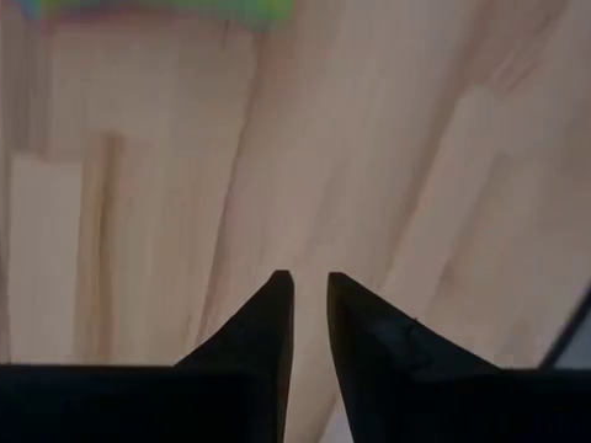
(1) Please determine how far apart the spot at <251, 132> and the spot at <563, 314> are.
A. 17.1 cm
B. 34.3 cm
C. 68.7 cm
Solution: B. 34.3 cm
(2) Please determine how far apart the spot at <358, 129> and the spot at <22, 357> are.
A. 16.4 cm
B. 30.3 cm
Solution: B. 30.3 cm
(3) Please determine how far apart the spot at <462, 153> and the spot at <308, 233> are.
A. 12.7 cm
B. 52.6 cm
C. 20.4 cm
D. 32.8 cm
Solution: A. 12.7 cm
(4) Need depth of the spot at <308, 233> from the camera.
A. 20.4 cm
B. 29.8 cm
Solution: B. 29.8 cm
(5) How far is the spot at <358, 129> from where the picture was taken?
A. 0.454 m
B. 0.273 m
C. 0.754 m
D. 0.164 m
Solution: B. 0.273 m
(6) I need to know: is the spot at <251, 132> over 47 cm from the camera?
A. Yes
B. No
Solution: B. No
